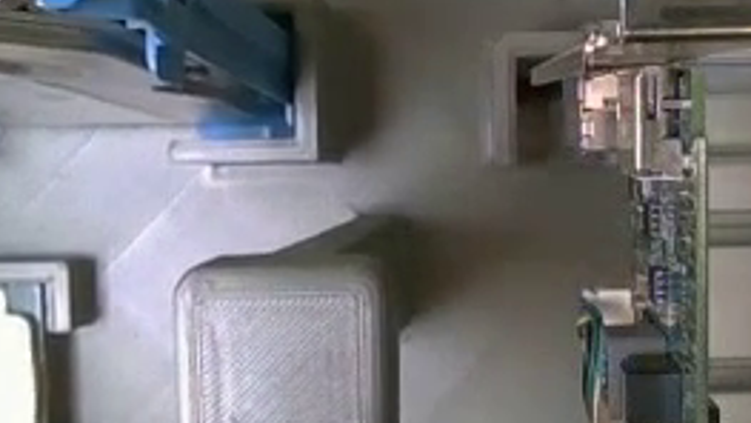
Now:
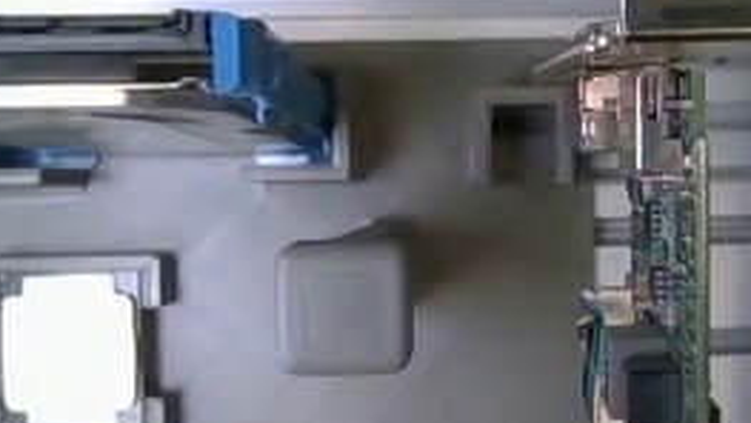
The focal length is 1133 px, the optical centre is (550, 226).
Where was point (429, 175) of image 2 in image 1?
[432, 153]
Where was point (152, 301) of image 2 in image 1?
[59, 323]
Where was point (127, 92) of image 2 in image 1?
out of view
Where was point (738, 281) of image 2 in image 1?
out of view
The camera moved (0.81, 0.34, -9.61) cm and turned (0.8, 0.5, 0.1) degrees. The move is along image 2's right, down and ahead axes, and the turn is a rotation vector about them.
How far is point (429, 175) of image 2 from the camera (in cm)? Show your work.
Same point in image 1: (432, 153)
Lens distortion: small
With the camera's turn undone = (432, 153) rotated by (-0.8, -0.5, -0.1) degrees = (422, 169)
Parallax in x = 422 - 429 = -7 px, too small to triangulate
Estimated depth ~ 38.4 cm
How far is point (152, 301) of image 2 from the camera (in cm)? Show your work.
Same point in image 1: (59, 323)
Lens distortion: small
With the camera's turn undone = (59, 323) rotated by (-0.8, -0.5, -0.1) degrees = (47, 340)
Parallax in x = 47 - 152 = -105 px
Pixels from centre = 47 - 550 = -503 px
Depth = (focal length * move right - pixels from centre * move ahead) / parallax = (1133 * 0.81 - (-503) * (-9.61)) / (-105) = (917.73 - 4833.83) / (-105) = -3916.1 / (-105) = 37.3 cm
